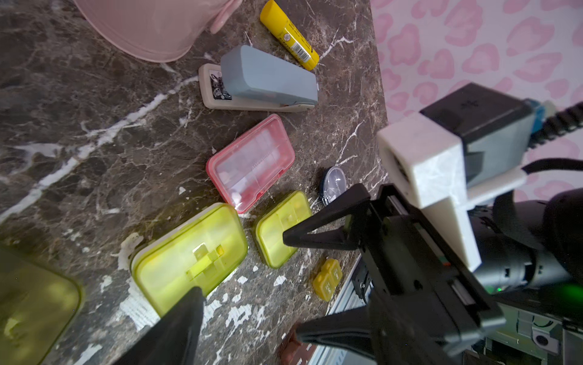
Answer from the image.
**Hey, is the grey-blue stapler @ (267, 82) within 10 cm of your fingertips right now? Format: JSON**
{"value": false}

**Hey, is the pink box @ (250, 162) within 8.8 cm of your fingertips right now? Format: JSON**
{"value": false}

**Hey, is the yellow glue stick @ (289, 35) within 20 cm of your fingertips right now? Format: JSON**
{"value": false}

